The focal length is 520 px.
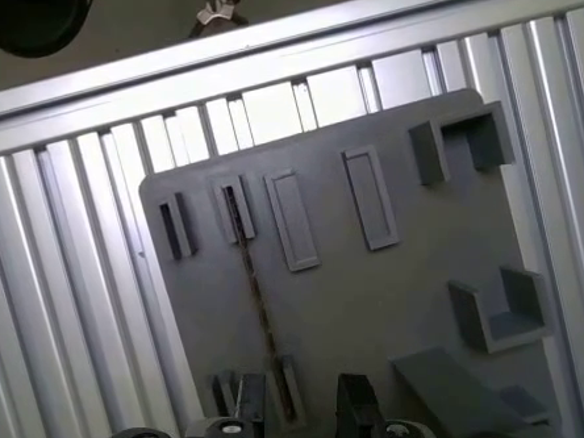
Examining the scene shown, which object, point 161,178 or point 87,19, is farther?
point 87,19

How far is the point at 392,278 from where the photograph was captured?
0.306 metres

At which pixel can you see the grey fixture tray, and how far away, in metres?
(365, 293), 0.305 metres

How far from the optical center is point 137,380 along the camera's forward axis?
306mm

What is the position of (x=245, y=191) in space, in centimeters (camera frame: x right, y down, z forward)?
(-2.7, -1.6, 29.6)

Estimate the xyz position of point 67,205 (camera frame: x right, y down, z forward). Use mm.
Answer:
(-133, -8, 300)

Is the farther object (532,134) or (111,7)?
(111,7)

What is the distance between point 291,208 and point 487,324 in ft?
0.396

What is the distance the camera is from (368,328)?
306 millimetres

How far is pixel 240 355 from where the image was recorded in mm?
301

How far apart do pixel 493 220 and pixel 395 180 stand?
6.3 centimetres

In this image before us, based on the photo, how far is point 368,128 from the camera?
0.301 m

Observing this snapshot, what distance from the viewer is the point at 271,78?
12.03 inches

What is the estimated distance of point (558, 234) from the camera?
32.0 centimetres

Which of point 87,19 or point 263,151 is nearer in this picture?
point 263,151

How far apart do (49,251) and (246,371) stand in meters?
0.137

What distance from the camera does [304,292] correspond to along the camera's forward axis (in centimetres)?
30.3

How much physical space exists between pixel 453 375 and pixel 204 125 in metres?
0.193
